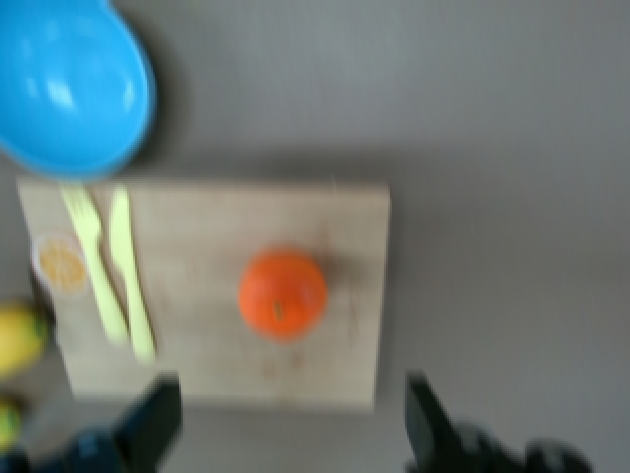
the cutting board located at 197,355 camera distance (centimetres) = 39.3
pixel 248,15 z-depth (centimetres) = 29.5
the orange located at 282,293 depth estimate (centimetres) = 30.3
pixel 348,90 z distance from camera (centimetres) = 31.2
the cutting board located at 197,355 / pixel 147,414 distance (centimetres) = 28.7
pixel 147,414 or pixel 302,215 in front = pixel 147,414
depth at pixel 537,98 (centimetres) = 31.0
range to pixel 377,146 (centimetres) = 32.7
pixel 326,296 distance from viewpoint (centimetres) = 36.4
